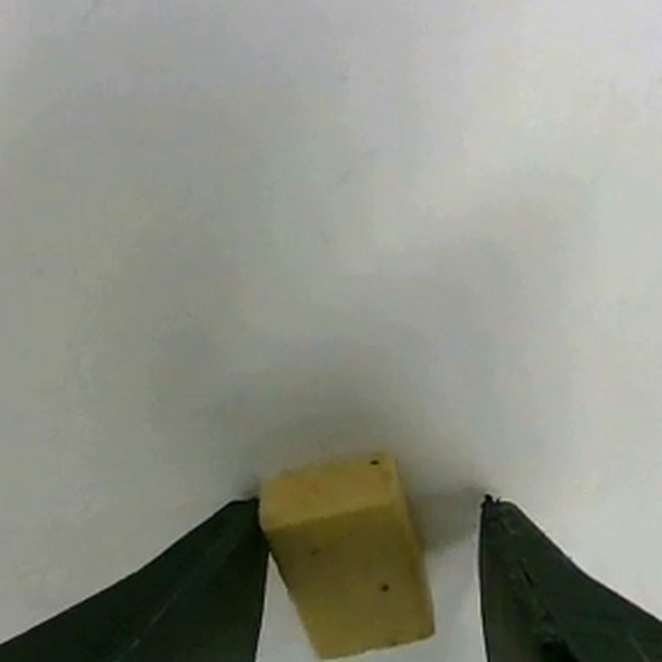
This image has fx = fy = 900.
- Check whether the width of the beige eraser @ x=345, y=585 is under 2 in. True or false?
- True
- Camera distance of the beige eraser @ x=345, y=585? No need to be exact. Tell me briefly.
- The beige eraser @ x=345, y=585 sits 6 in from the camera.
